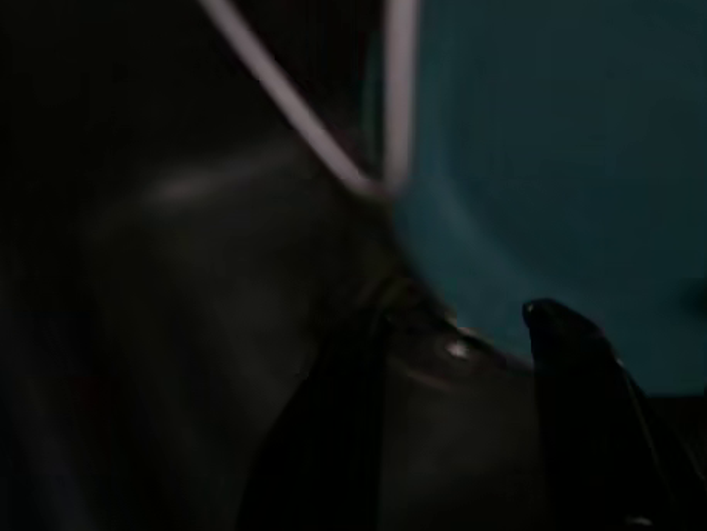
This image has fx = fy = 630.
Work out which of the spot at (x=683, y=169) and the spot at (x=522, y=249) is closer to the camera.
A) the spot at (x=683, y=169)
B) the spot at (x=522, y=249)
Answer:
A
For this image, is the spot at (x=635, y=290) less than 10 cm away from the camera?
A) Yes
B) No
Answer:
B
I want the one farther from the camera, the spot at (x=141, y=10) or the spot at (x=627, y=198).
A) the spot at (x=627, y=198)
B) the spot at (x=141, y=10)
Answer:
B
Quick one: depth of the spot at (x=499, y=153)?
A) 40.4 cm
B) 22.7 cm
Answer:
B
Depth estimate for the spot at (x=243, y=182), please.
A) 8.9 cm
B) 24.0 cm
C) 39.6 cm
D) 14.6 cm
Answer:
C
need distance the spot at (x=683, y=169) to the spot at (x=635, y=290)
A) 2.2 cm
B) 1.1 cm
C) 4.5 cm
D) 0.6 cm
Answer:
C
